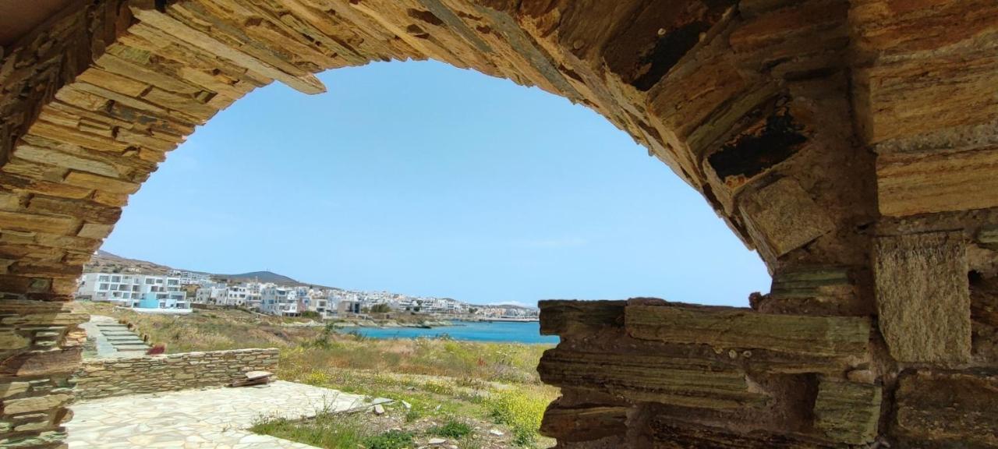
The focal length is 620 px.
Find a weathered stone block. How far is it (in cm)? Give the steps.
Position in the image: (748, 330)
Edge pixels: (624, 320), (868, 338)
Apparent size = √((868 − 624)² + (338 − 320)²) = 245 px
Physical size ≈ 48.0 cm
Depth = focal length × physical size ÷ apparent size = 620 × 48.0 ÷ 245 = 121.5 cm
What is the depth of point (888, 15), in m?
1.190
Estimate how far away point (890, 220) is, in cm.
120.6
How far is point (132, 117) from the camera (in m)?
1.535
